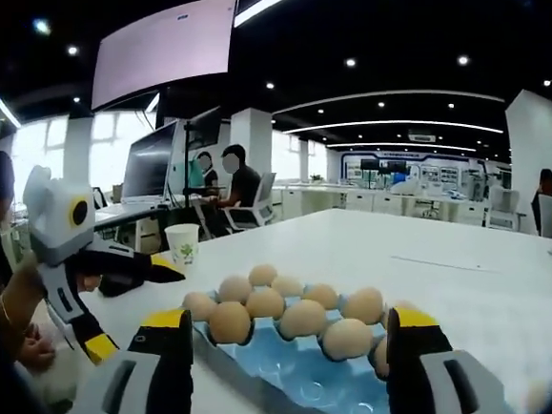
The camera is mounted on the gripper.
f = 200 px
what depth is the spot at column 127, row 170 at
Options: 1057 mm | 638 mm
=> 638 mm
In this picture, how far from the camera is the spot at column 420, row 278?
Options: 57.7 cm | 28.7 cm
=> 28.7 cm
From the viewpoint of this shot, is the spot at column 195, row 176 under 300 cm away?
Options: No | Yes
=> Yes
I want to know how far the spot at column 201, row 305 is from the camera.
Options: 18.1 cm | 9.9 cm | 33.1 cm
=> 18.1 cm
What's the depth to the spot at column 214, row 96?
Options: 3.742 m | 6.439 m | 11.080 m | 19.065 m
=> 3.742 m
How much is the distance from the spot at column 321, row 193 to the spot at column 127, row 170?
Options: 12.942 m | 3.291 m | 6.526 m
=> 3.291 m
